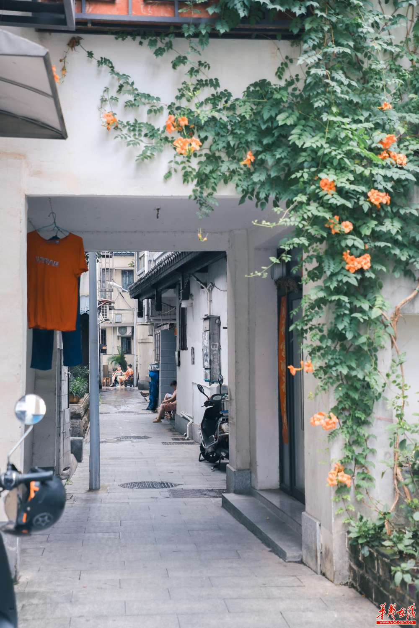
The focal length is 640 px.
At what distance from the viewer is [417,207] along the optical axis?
17.3 feet

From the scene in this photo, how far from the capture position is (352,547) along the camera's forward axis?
522 cm

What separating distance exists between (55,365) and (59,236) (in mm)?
1998

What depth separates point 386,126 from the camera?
5.38 meters

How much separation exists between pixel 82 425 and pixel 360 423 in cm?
987

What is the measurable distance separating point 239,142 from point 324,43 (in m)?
1.09

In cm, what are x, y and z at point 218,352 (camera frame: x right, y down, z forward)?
(18, 79, 1305)

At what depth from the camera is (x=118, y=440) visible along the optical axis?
619 inches

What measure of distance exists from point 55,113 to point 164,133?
1.28 metres

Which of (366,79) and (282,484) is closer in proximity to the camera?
(366,79)

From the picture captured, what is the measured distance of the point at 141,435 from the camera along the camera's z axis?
16828mm

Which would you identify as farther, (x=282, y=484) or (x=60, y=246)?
(x=282, y=484)

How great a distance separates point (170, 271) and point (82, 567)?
9811mm

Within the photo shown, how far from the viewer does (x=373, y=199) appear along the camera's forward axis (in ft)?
16.8

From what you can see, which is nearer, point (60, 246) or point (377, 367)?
point (377, 367)

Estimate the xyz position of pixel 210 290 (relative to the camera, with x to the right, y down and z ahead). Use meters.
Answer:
(0.02, -0.49, 13.65)

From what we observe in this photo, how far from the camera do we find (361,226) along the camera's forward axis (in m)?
5.30

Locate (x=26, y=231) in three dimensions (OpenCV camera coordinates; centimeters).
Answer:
(-165, -74, 573)

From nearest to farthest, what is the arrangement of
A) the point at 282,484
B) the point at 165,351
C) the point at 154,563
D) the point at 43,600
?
1. the point at 43,600
2. the point at 154,563
3. the point at 282,484
4. the point at 165,351

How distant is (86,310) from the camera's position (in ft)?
50.5

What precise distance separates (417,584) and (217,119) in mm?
4066

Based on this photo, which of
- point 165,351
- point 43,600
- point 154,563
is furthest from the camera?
point 165,351

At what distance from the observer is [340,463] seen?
5.29m
